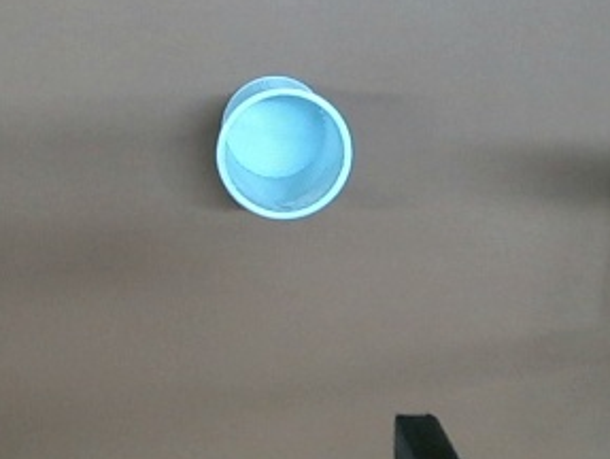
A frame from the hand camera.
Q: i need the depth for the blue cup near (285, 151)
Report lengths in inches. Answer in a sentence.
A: The blue cup near (285, 151) is at a depth of 25 inches.
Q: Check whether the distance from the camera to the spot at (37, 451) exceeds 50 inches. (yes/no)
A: no
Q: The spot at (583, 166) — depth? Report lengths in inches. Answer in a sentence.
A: The distance from the camera to the spot at (583, 166) is 27 inches.
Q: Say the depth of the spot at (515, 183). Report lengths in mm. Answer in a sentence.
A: Seen from the camera, the spot at (515, 183) lies at a depth of 672 millimetres.
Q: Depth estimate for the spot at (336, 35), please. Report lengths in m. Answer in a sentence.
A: The estimated depth of the spot at (336, 35) from the camera is 0.63 metres.
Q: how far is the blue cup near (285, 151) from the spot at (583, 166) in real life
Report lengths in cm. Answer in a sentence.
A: The segment joining the spot at (583, 166) and the blue cup near (285, 151) has a length of 24 centimetres.
